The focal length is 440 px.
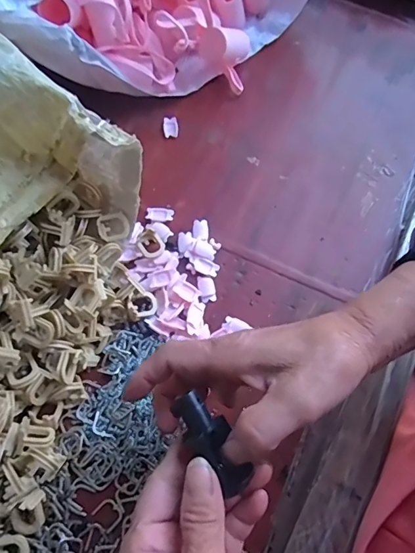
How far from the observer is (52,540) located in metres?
0.30

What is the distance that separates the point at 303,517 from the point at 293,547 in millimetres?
19

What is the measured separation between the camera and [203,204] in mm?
408

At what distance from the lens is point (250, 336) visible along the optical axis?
0.23 metres

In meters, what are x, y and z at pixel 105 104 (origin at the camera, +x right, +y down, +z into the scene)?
(-0.100, -0.168, 0.427)

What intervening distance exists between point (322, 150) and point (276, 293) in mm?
169

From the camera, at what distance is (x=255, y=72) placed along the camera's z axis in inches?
18.77

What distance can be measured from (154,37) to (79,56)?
0.10m

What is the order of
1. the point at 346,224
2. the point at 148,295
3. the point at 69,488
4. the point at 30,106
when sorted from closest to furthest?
1. the point at 30,106
2. the point at 69,488
3. the point at 148,295
4. the point at 346,224

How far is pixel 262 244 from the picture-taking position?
0.40 metres

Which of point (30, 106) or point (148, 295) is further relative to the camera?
point (148, 295)

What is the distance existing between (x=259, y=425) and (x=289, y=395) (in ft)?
0.07

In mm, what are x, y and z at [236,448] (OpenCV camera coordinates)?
(14, 82, 208)

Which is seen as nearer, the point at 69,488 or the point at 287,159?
the point at 69,488

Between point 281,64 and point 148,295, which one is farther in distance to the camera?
point 281,64

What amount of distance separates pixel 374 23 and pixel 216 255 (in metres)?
0.36

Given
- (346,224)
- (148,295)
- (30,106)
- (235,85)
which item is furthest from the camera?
(235,85)

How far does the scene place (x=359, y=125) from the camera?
463 mm

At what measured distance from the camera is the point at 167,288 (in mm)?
369

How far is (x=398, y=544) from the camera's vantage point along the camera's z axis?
0.26 m

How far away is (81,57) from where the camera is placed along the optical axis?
38.5cm

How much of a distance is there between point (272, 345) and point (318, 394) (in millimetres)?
33

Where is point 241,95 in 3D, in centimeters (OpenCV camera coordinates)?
(3.6, -19.1, 46.0)
